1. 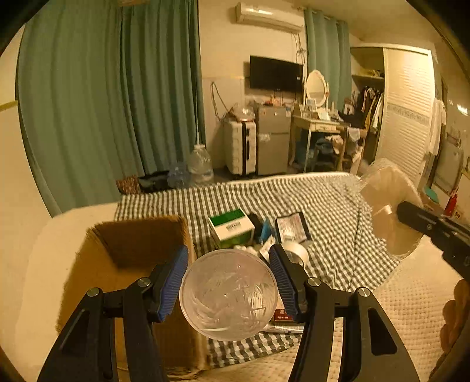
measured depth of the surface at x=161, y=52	1.40m
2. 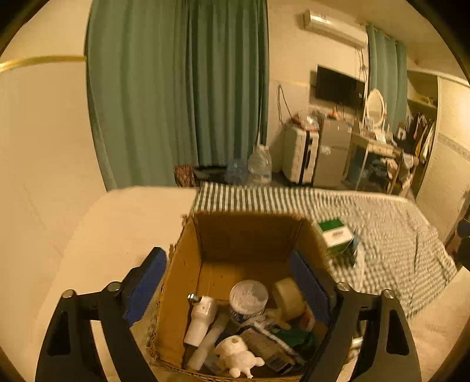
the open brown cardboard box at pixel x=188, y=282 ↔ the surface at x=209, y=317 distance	0.07m
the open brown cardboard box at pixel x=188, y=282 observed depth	0.29m
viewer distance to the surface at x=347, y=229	0.37m
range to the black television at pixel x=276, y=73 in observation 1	1.69m
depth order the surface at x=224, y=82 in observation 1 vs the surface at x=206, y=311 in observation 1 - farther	The surface at x=224, y=82 in observation 1
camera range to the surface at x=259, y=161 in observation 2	1.62m
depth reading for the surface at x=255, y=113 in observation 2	1.88m
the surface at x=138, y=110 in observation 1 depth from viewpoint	1.69m
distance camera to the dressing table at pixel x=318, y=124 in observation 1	1.74m
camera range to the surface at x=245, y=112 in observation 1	1.69m
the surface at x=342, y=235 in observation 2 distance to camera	0.36m
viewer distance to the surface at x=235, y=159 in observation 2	2.17m
